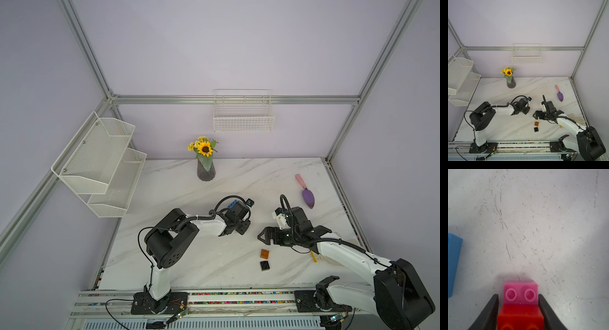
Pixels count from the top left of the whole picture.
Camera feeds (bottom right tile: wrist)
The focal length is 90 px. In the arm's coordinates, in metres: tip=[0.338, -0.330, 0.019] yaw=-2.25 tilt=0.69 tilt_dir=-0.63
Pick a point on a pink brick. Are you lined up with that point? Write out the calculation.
Pink brick: at (520, 291)
Going straight down, the gripper lands at: (519, 299)
Offset right in the picture ≈ 0.002 m
Offset up in the picture ≈ 0.009 m
Picture right, in the arm's axes = (cos(yaw), sin(yaw)) = (cos(-2.25), sin(-2.25)) = (-0.628, -0.778)
Picture up, in the arm's axes = (-sin(yaw), cos(yaw)) = (0.778, -0.628)
Move = offset right * picture right + offset up * picture up = 0.002 * (-0.628, -0.778) + 0.009 * (0.778, -0.628) = (0.006, -0.007) m
Target = tip + move = (0.338, -0.330) + (0.006, -0.007) = (0.344, -0.337) m
Distance to move = sqrt(0.006^2 + (-0.007)^2) = 0.009 m
Lined up (within 0.02 m)? 0.009 < 0.02, so yes
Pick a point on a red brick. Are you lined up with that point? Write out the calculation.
Red brick: at (520, 315)
Going straight down, the gripper lands at: (519, 299)
Offset right in the picture ≈ 0.002 m
Offset up in the picture ≈ -0.004 m
Picture right, in the arm's axes = (cos(yaw), sin(yaw)) = (cos(-2.25), sin(-2.25)) = (-0.628, -0.778)
Picture up, in the arm's axes = (-sin(yaw), cos(yaw)) = (0.778, -0.628)
Move = offset right * picture right + offset up * picture up = 0.002 * (-0.628, -0.778) + (-0.004) * (0.778, -0.628) = (-0.004, 0.001) m
Target = tip + move = (0.338, -0.330) + (-0.004, 0.001) = (0.334, -0.329) m
Distance to move = sqrt((-0.004)^2 + 0.001^2) = 0.004 m
Lined up (within 0.02 m)? 0.004 < 0.02, so yes
